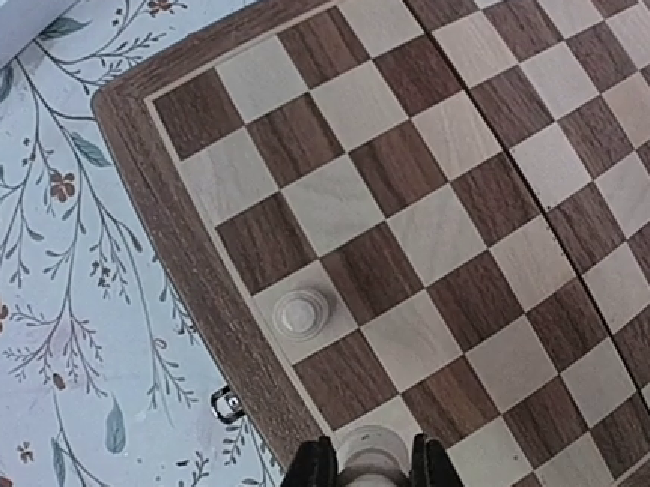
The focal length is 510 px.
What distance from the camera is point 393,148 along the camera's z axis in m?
0.200

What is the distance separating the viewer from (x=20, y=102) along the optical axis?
0.751 feet

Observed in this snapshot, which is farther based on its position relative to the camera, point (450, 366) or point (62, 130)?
point (62, 130)

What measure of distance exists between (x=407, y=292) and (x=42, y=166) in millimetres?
182

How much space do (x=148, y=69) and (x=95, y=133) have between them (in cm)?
4.7

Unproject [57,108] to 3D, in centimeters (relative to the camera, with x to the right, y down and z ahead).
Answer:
(-13.6, -6.5, 22.9)

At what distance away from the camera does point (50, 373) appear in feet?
0.708

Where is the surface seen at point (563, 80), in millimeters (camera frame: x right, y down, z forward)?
(106, -72, 203)

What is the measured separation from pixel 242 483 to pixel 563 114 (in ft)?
0.707

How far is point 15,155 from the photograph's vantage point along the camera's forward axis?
0.226 meters

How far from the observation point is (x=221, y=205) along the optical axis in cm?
19.9

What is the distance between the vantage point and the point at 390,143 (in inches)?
7.89

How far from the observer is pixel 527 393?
19.0 cm

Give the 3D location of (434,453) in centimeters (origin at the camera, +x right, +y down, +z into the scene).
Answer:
(1.9, 3.7, 8.5)

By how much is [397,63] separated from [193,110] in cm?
8.8

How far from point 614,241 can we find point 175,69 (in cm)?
20.3

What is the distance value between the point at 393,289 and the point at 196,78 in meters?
0.118

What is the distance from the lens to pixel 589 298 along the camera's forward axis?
0.635 ft

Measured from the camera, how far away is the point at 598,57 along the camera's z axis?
0.673ft

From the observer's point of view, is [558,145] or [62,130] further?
[62,130]
